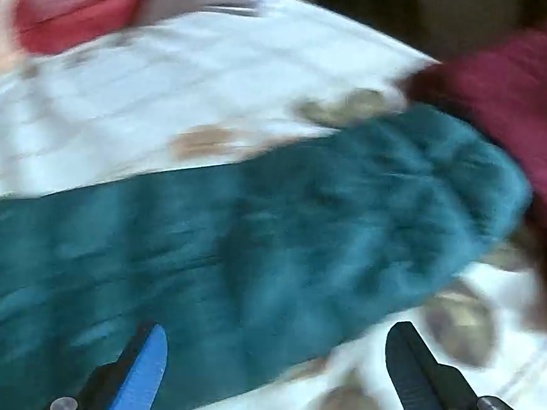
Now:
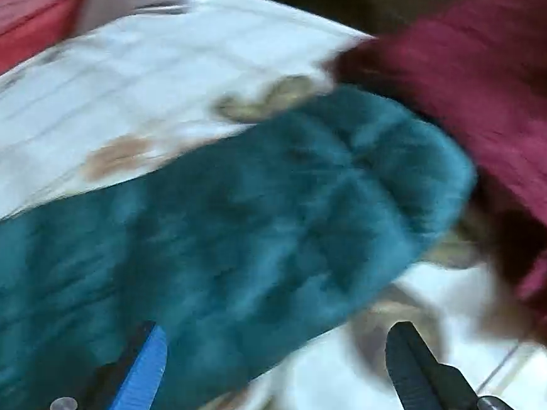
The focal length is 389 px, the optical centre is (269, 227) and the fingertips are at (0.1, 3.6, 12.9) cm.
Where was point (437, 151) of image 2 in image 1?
[499, 169]
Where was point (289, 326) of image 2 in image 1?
[376, 300]
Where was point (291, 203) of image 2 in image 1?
[379, 199]
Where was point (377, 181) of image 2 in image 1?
[452, 189]
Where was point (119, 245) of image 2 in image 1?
[220, 220]
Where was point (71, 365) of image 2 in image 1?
[173, 326]
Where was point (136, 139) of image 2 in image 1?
[220, 129]
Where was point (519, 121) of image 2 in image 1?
out of view
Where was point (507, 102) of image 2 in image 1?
out of view
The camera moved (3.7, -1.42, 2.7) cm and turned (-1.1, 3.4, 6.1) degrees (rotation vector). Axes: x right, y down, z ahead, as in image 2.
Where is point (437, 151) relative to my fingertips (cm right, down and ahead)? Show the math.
Same point in image 1: (499, 169)
Lens distortion: too large to triangulate
Depth by eye ≈ 19.0 cm
Right of the camera ≈ 8.9 cm
Down from the camera ≈ -4.0 cm
From the fingertips = (right, down, depth) − fingertips = (8.9, -4.0, 19.0) − (0.1, 3.6, 12.9) = (8.8, -7.6, 6.1) cm
Between the fingers? no
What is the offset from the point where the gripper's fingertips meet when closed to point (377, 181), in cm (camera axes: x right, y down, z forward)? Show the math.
Same point in image 1: (452, 189)
Lens distortion: too large to triangulate
Depth by eye ≈ 19.0 cm
Right of the camera = (x − centre x) × depth ÷ focal length = (377 − 269) × 19.0 ÷ 389 = 5.3 cm
Down from the camera = (y − centre y) × depth ÷ focal length = (181 − 227) × 19.0 ÷ 389 = -2.2 cm
From the fingertips = (right, down, depth) − fingertips = (5.3, -2.2, 19.0) − (0.1, 3.6, 12.9) = (5.2, -5.8, 6.1) cm
Between the fingers? no
